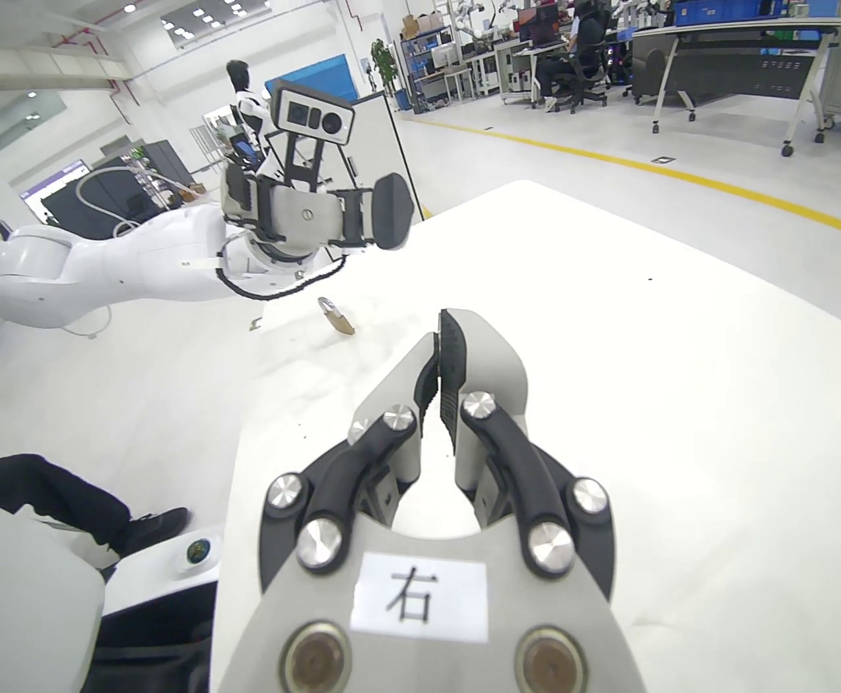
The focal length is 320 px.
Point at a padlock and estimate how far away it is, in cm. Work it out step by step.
Pixel: (336, 317)
Opposite edges: (319, 298), (350, 335)
Size in the image = sqrt((350 - 319)^2 + (335 - 298)^2) = 48 px
Real size ≈ 6.9 cm
Distance from the camera = focal length * real size / size in the image = 320 * 6.9 / 48 = 46.0 cm
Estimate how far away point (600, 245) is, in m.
0.415
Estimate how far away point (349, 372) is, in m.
0.394
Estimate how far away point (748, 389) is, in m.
0.230
